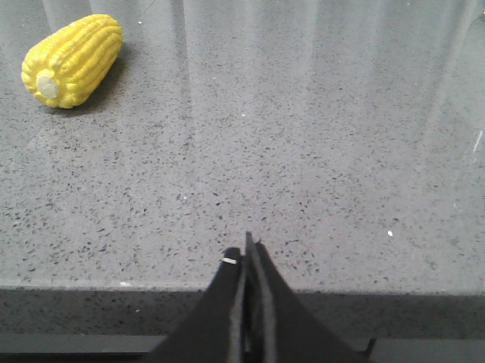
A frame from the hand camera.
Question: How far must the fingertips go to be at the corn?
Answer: 0.237m

